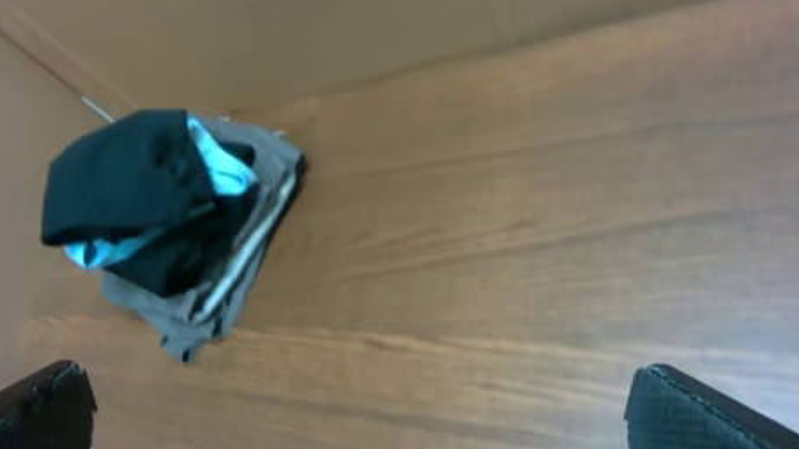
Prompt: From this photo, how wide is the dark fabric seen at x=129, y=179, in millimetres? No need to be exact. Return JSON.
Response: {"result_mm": 177}

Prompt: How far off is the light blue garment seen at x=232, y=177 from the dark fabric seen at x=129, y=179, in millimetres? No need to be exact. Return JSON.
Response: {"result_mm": 115}

